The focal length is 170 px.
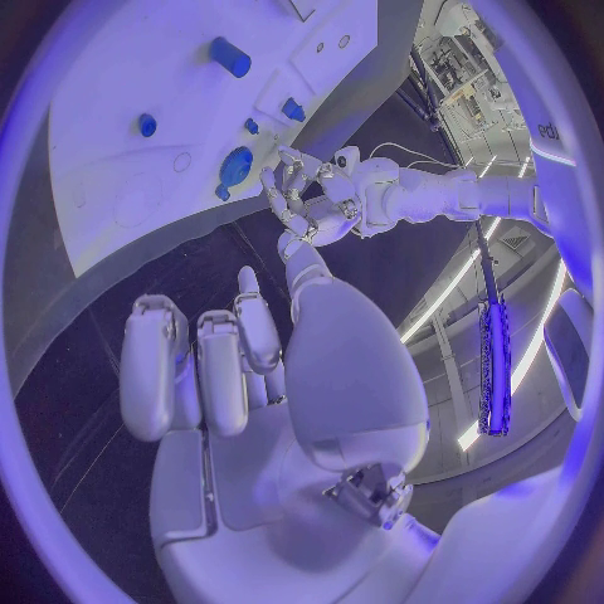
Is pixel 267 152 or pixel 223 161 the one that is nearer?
pixel 223 161

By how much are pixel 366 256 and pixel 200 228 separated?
2.615ft

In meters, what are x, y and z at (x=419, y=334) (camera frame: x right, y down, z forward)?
(2.102, 0.446, 2.411)

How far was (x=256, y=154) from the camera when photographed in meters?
0.255

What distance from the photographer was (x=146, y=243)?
0.610ft

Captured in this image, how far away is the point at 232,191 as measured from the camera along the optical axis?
0.970 feet

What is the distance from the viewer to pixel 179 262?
69.5 cm

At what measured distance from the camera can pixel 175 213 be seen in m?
0.201

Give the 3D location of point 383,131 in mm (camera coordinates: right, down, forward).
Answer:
(362, -564, 512)

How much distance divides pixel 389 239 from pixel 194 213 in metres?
0.854

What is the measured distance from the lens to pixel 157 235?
0.199 metres

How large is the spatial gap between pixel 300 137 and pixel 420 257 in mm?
800

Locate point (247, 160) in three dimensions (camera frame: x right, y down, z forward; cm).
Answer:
(-7.7, -18.0, 22.9)

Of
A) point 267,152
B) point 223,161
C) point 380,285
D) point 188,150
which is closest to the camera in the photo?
point 188,150

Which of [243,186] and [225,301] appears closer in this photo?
[243,186]

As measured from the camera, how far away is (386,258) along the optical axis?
0.819 m

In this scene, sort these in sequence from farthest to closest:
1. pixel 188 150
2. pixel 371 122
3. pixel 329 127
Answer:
pixel 371 122, pixel 329 127, pixel 188 150

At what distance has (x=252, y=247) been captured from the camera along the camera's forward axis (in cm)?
106.1

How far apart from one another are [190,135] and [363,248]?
856 millimetres

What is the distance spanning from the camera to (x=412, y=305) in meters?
0.877

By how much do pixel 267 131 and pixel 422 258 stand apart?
0.902 m

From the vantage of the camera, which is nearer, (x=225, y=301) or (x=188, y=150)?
(x=188, y=150)

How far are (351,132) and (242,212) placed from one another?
19.97 inches
